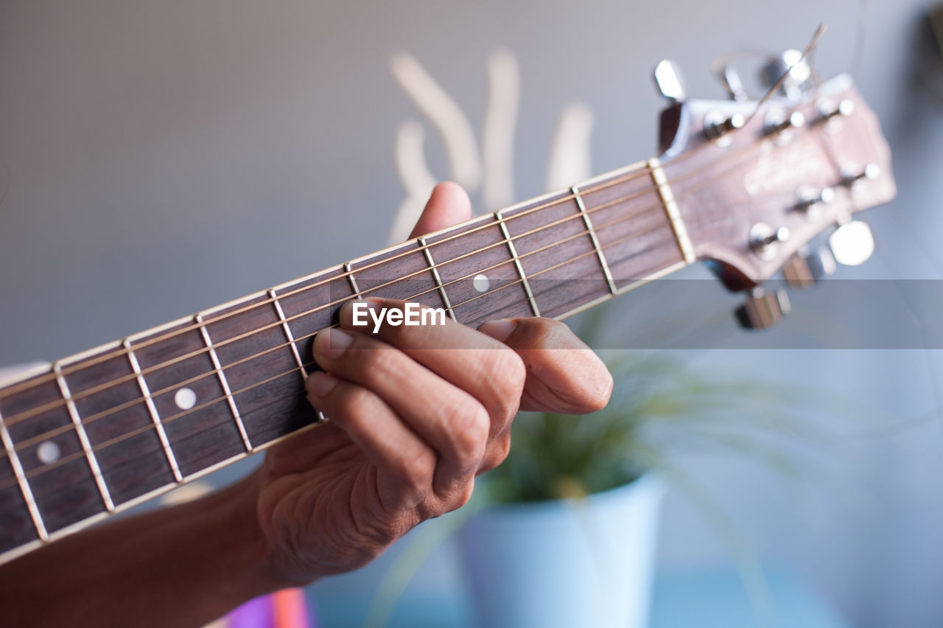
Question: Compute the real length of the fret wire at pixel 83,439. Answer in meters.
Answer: 0.050 meters

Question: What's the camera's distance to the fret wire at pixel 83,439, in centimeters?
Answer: 23.0 centimeters

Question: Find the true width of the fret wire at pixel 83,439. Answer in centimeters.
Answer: 0.3 centimeters

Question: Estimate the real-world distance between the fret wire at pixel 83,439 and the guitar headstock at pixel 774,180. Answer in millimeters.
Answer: 291 millimeters

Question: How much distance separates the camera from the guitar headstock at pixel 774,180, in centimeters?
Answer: 32.4 centimeters

